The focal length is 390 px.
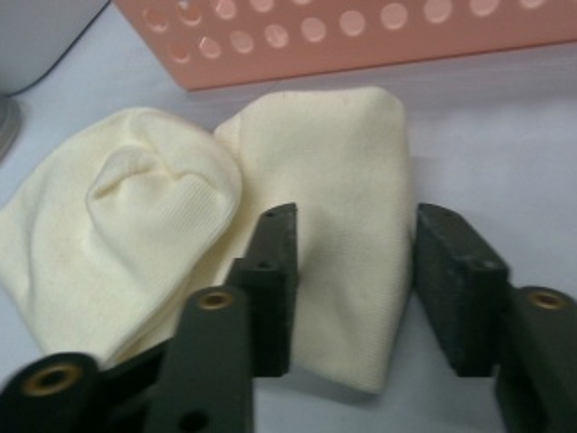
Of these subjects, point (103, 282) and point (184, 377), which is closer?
point (184, 377)

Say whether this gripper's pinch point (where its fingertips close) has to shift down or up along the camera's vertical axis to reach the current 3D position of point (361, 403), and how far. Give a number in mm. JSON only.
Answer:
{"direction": "down", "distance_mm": 40}

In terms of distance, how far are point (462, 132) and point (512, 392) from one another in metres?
0.089

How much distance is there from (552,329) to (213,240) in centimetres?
7.6

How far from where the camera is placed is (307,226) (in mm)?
98

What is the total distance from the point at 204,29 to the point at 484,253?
0.135 meters

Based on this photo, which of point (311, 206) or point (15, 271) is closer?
point (311, 206)

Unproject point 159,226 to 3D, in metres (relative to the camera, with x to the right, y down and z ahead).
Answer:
(-0.033, 0.003, 0.105)

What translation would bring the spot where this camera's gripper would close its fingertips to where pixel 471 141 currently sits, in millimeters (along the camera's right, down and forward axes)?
(41, -31, 13)

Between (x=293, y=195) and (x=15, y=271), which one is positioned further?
(x=15, y=271)

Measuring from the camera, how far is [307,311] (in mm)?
91

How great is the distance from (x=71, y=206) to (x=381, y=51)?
12.1 cm

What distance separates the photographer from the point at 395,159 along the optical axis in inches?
3.82

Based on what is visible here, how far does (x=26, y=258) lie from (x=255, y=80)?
0.357ft

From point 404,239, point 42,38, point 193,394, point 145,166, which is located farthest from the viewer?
point 42,38

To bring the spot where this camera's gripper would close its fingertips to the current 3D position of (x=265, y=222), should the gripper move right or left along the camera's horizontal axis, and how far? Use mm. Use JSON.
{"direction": "left", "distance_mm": 25}

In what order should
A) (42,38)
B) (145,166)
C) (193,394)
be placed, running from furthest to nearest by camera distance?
(42,38), (145,166), (193,394)

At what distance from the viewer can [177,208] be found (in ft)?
0.342

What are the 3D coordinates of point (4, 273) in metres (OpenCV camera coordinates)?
(-0.092, 0.018, 0.136)

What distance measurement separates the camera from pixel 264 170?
114mm

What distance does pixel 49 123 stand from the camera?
0.717 feet

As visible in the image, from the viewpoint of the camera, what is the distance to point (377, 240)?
0.092m

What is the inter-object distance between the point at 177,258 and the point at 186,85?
111mm

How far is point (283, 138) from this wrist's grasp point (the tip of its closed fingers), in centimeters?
3.5

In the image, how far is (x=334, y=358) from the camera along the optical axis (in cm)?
8.5

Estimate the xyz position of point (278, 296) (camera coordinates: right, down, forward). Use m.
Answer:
(-0.002, 0.015, 0.073)

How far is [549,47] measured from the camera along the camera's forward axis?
5.22 inches
